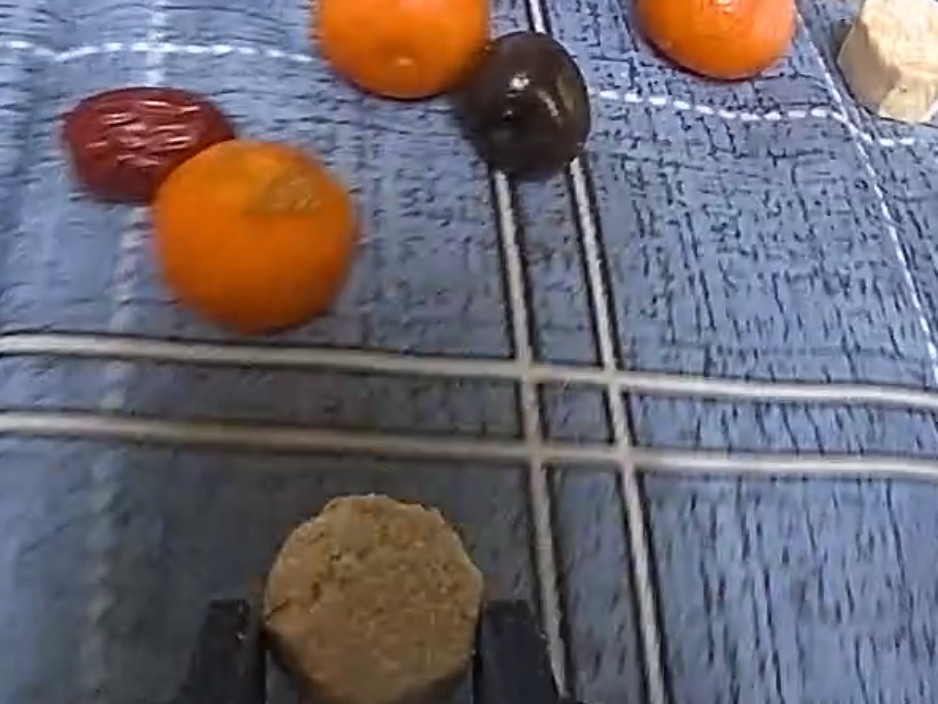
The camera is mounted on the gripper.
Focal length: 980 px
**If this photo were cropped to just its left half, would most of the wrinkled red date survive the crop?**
yes

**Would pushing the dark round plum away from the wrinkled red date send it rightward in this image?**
yes

